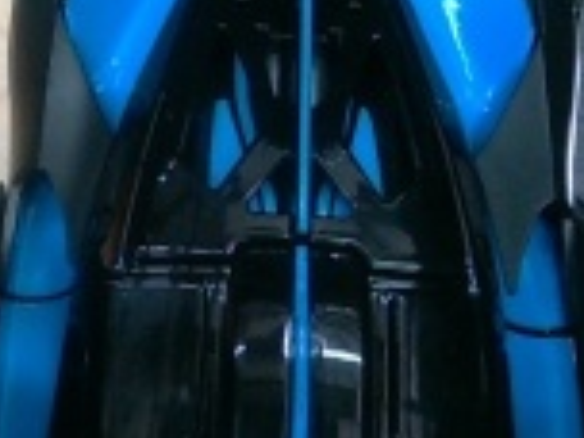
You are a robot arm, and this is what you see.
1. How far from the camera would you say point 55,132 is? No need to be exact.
3 inches
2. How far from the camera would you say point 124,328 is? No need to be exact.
3 inches
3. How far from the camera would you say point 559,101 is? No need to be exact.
3 inches
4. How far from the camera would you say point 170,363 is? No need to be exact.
3 inches
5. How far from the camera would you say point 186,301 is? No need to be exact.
3 inches
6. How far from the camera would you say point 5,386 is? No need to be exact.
3 inches
